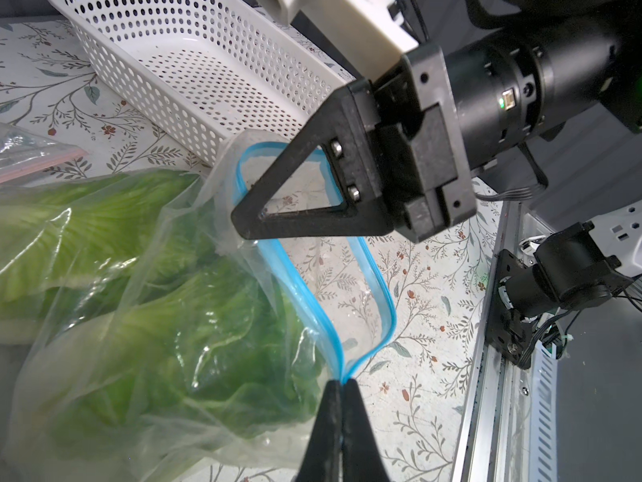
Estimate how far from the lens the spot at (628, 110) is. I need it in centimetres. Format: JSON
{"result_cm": 12.0}
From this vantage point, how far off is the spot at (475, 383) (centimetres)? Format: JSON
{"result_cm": 31.9}
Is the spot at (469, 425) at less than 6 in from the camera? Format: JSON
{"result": false}
